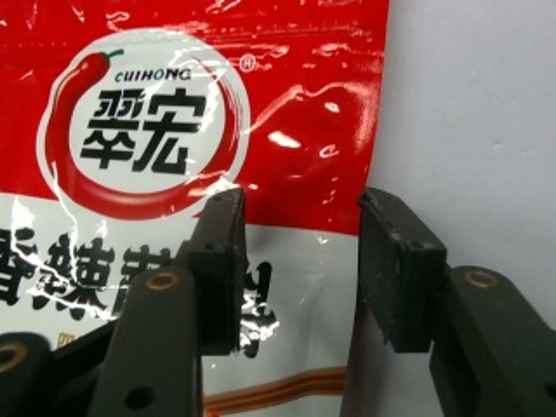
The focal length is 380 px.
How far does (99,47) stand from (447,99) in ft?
0.372

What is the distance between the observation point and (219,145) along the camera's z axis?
108 millimetres

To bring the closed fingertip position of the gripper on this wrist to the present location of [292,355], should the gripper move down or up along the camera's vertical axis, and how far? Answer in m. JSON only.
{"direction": "down", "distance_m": 0.029}

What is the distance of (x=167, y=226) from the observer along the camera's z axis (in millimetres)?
109

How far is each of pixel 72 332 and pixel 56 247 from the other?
28 millimetres

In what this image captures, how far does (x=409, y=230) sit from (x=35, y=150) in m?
0.127

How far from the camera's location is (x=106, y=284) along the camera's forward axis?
0.111 meters

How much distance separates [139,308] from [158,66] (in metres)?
0.081

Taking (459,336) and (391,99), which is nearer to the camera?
(459,336)

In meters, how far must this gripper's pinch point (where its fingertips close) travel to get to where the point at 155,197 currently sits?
0.047

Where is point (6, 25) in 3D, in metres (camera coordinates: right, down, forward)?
(-0.104, -0.070, 0.143)

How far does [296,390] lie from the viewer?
9.2 centimetres

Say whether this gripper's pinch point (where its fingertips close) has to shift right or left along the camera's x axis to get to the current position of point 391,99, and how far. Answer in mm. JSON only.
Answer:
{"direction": "right", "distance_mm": 24}

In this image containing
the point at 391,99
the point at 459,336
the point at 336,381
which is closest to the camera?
the point at 459,336

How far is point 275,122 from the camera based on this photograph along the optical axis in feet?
0.332

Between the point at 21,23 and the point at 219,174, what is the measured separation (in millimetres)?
105

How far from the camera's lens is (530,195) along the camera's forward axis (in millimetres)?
102

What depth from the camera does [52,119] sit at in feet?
0.430

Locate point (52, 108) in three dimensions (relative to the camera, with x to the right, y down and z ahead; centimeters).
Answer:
(-7.9, -3.5, 13.2)

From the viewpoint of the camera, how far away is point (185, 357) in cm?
5.2

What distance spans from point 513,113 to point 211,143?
3.35 inches

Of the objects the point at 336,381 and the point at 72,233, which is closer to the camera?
the point at 336,381

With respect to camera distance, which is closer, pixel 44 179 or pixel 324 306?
pixel 324 306

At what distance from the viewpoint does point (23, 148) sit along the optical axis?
13.4cm

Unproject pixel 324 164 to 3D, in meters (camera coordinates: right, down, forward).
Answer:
(0.012, -0.011, 0.097)

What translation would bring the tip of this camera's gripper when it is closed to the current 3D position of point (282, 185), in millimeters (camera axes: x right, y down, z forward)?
(-8, -13, -13)

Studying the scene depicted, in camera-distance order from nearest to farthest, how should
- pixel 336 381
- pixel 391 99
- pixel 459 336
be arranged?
pixel 459 336 < pixel 336 381 < pixel 391 99
